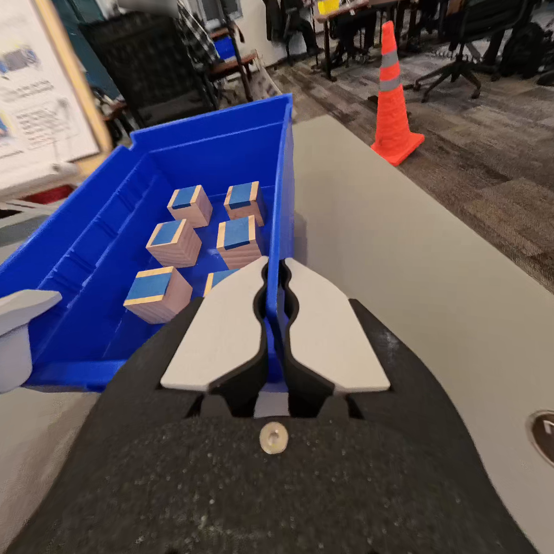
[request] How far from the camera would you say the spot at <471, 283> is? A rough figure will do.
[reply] 9 inches.
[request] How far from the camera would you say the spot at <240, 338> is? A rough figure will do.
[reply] 3 inches.
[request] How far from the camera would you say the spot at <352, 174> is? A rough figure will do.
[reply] 15 inches.
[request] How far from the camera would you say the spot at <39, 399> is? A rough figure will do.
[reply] 10 inches.
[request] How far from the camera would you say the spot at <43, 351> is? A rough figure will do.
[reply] 7 inches.
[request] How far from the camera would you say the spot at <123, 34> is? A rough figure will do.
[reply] 47 inches.
